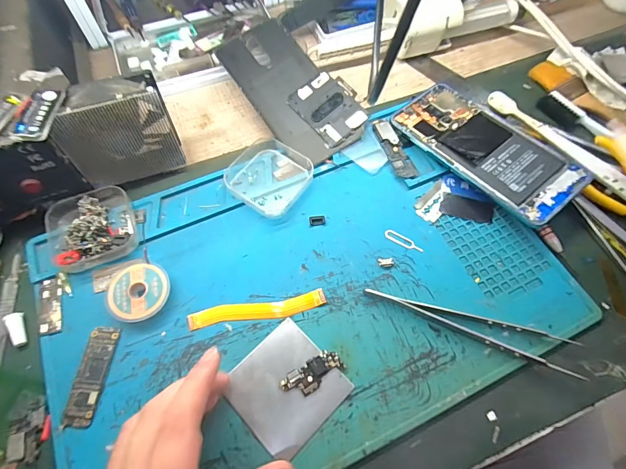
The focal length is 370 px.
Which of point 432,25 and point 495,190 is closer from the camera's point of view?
point 495,190

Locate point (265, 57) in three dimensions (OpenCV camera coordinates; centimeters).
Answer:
(-4.7, -17.4, 36.4)

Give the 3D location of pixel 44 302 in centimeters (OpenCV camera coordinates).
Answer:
(-19.9, 5.0, 27.6)

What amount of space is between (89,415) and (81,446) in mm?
18

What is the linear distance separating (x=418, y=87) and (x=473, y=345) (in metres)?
0.264

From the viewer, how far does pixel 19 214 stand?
0.939ft

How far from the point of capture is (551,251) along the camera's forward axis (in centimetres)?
29.8

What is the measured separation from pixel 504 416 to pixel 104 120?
346 millimetres

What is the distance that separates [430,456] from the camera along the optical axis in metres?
0.237

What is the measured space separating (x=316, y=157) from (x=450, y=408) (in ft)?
0.731

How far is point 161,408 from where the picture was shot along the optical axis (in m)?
0.199

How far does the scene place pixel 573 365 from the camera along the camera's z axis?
0.262 m

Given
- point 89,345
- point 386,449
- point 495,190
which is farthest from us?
point 495,190

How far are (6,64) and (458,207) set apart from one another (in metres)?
0.368

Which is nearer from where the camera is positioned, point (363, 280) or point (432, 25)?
point (363, 280)

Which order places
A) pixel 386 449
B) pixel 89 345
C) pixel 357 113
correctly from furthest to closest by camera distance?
pixel 357 113, pixel 89 345, pixel 386 449

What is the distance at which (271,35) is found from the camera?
14.53 inches

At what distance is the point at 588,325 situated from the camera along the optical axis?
0.889 ft

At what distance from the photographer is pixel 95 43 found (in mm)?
401

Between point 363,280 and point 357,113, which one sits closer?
point 363,280

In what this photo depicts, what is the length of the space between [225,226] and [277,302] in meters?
0.079

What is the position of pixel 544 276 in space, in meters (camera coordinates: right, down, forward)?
(0.180, 0.033, 0.289)

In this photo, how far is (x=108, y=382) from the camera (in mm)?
253
